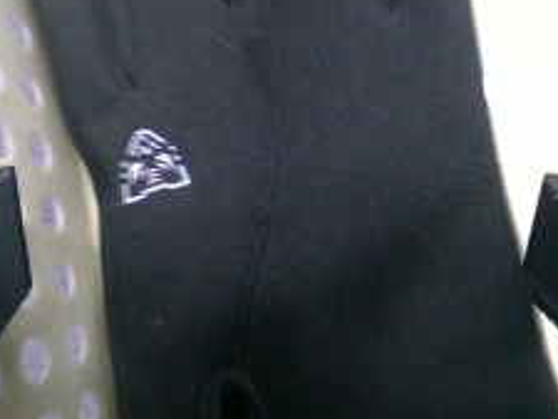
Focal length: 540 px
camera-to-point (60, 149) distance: 5 inches.
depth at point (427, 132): 4 inches.
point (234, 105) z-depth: 4 inches.
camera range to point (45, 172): 5 inches.
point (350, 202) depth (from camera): 4 inches.
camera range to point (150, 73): 4 inches.
